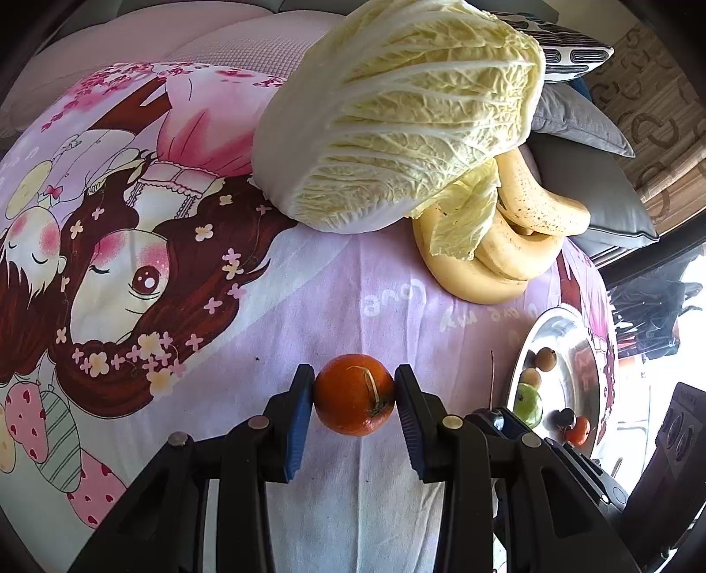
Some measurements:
The surface at (511,382) is it farther from camera than the surface at (355,456)? True or false? true
Pick the farther one: the surface at (452,243) or the surface at (295,309). the surface at (295,309)
Which is nearer to us in this shot, the surface at (446,369) or the surface at (444,463)? the surface at (444,463)
Depth to the surface at (383,262), please. 19.5 cm
what is distance between the surface at (452,243) and the surface at (383,262) 6.8 cm
